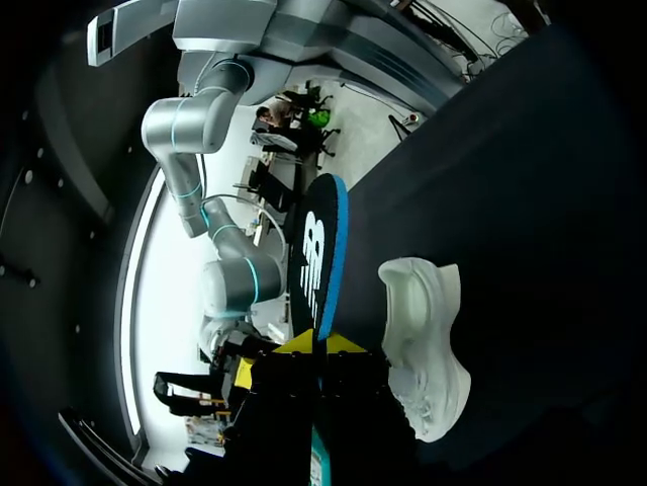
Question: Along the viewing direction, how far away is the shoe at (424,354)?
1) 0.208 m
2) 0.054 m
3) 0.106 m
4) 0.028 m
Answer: 1

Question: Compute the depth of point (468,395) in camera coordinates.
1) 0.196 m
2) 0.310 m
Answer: 1

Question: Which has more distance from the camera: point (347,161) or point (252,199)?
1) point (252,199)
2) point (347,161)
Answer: 1

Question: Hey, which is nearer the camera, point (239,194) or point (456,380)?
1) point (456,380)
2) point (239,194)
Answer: 1

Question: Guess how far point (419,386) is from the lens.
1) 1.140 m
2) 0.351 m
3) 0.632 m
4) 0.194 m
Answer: 4

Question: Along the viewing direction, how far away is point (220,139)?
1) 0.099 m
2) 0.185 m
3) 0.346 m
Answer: 3

